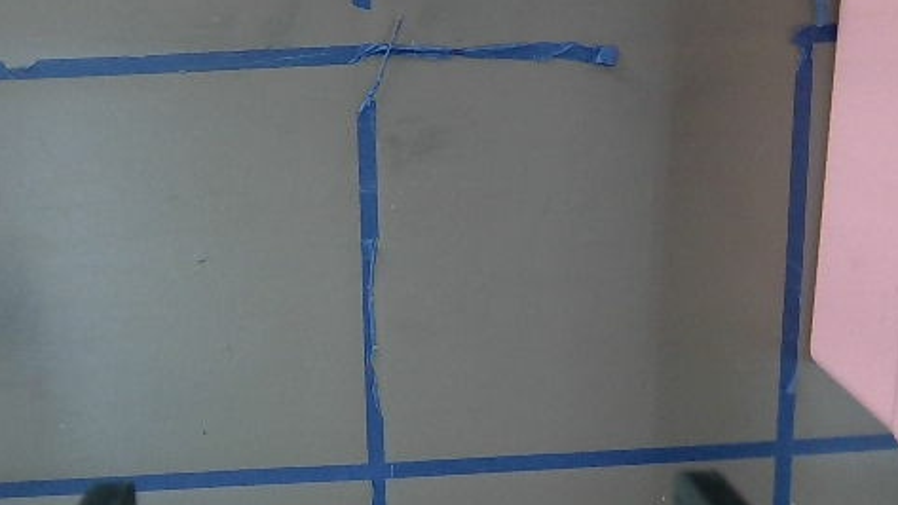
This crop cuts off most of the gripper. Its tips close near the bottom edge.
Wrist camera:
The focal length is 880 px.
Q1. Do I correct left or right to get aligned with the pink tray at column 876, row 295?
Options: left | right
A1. right

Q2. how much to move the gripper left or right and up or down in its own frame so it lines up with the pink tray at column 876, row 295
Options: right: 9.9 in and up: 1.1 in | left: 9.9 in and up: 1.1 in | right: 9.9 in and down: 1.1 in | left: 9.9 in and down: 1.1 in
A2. right: 9.9 in and down: 1.1 in

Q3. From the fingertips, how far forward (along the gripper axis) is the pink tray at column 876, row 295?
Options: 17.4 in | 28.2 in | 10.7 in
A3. 10.7 in

